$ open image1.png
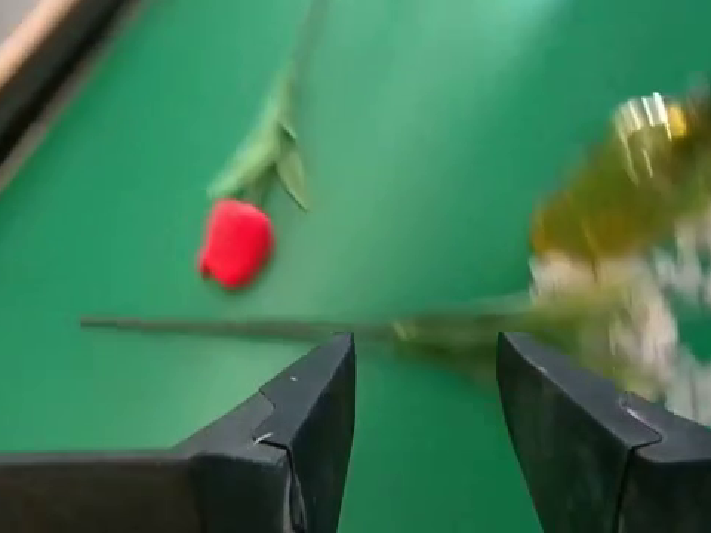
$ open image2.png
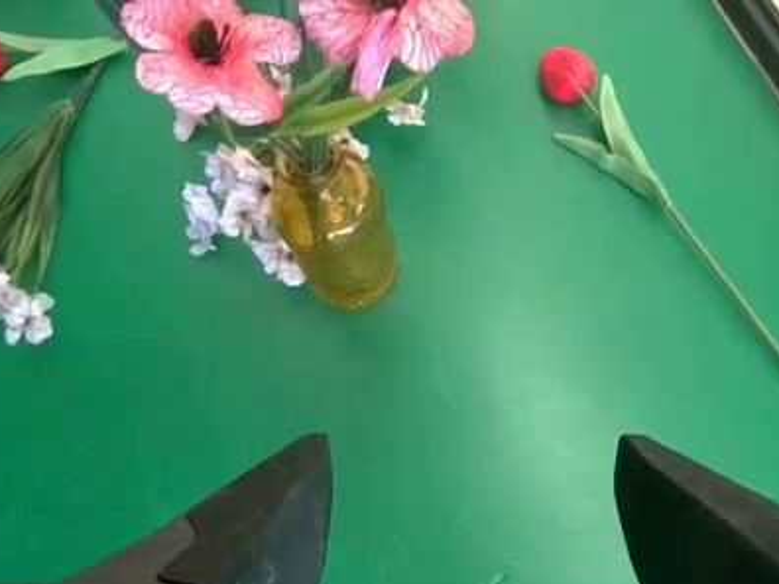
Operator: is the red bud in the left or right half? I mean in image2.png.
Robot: right
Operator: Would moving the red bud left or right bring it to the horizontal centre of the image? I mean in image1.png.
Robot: right
